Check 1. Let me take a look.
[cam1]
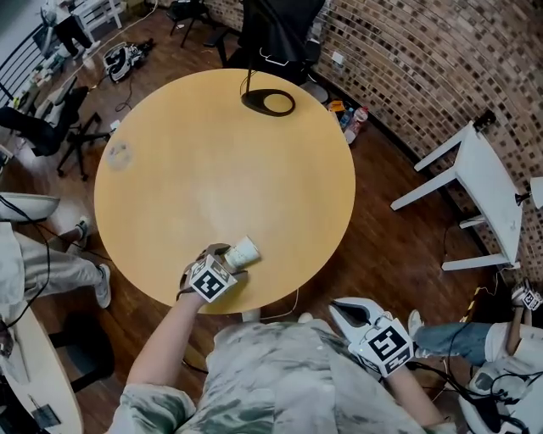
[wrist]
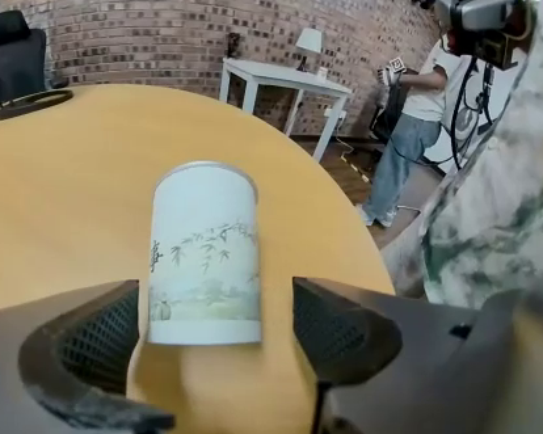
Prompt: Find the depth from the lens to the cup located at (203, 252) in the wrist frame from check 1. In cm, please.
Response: 8.7

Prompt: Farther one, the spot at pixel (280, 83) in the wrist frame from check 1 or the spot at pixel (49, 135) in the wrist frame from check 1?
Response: spot at pixel (280, 83) in the wrist frame from check 1

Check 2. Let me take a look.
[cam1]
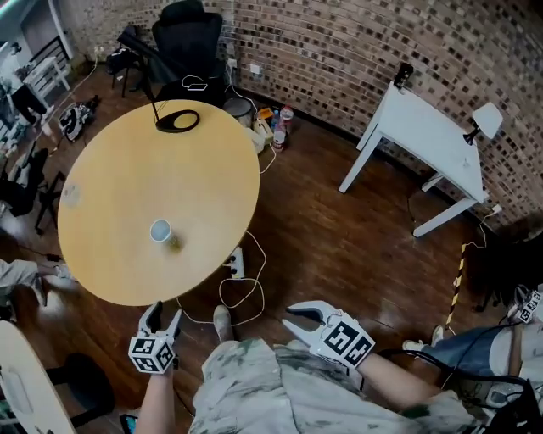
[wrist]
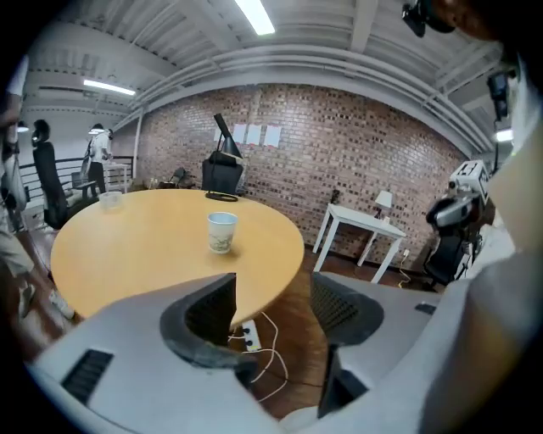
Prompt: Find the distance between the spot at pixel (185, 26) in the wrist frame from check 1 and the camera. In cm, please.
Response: 88.6

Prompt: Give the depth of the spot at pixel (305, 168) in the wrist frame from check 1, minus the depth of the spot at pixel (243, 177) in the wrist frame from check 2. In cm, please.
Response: -160.0

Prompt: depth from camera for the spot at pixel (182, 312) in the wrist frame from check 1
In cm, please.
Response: 7.4

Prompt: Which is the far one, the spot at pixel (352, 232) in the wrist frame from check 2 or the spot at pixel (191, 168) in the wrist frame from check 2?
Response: spot at pixel (191, 168) in the wrist frame from check 2

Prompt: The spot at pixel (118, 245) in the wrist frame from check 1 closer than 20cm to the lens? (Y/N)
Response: Y

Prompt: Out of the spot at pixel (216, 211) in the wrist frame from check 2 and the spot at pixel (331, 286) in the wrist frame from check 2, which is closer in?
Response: spot at pixel (331, 286) in the wrist frame from check 2

